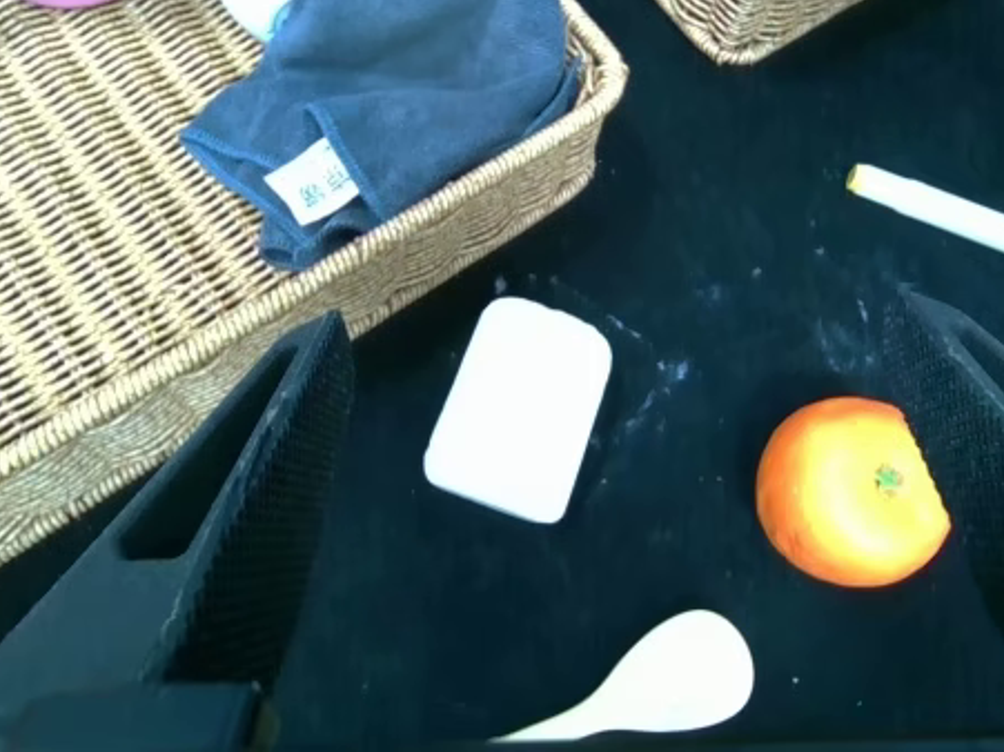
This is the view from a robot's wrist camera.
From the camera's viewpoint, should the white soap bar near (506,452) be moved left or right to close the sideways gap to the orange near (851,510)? right
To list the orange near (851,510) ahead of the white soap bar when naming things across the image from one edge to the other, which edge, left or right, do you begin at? right
